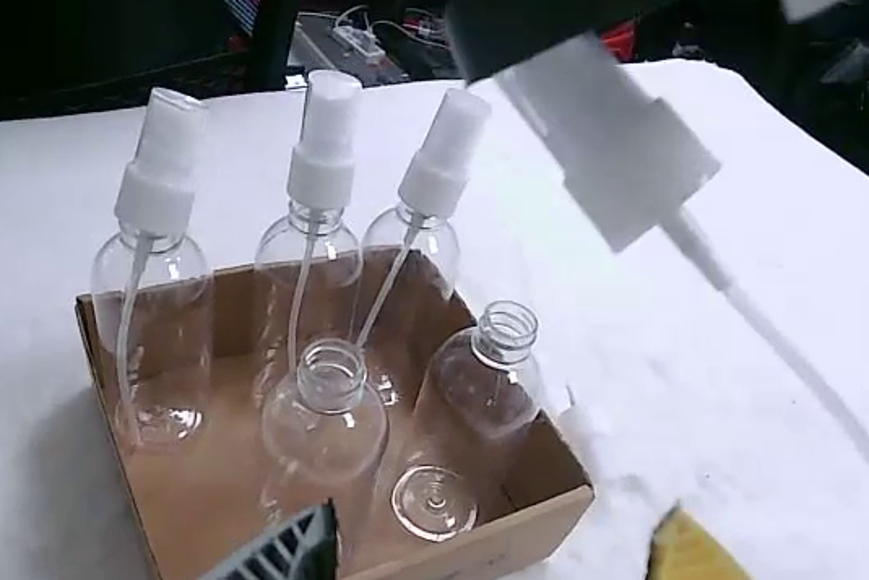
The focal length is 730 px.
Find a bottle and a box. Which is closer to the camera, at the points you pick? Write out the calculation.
Bottle: pixel (150, 280), depth ≈ 26.0 cm
Box: pixel (192, 496), depth ≈ 31.2 cm
Comparison: 26.0 < 31.2
Closer to the camera: bottle
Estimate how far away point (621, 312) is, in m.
0.443
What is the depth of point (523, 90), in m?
0.124
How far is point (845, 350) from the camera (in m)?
0.455
